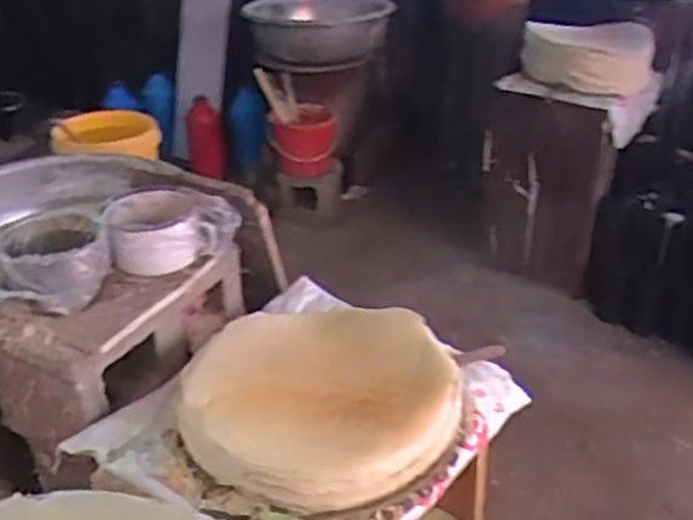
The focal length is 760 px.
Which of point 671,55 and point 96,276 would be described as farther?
point 671,55

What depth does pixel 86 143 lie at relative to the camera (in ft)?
6.246

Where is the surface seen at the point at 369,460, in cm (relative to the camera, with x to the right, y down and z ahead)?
(2.8, 24.2, 91.6)

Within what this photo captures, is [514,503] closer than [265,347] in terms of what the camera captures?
No

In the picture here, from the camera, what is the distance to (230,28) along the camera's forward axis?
2790 millimetres

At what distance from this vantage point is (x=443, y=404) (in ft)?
3.217

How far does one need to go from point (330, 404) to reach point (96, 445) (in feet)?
1.032

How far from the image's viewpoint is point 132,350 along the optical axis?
3.781ft

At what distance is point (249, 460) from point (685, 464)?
1.341 metres

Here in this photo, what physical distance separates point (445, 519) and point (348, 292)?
145.6 cm

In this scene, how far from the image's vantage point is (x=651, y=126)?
2.347m

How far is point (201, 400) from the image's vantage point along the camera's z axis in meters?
1.011

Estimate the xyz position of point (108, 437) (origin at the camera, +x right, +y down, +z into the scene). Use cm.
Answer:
(-32.0, 23.8, 102.5)

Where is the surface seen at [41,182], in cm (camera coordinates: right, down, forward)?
(-74.8, -19.1, 187.2)

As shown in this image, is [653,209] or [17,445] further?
[653,209]

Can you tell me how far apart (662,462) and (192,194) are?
4.419 feet

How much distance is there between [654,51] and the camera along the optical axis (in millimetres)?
2329

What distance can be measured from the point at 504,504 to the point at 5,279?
4.303 ft

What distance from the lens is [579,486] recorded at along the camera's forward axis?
1.934m

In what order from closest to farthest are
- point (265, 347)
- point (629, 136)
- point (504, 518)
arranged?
point (265, 347)
point (504, 518)
point (629, 136)

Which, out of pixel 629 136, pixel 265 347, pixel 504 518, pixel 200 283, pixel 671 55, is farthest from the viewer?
pixel 671 55

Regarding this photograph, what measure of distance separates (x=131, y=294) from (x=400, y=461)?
476 mm

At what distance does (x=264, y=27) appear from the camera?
2.806m
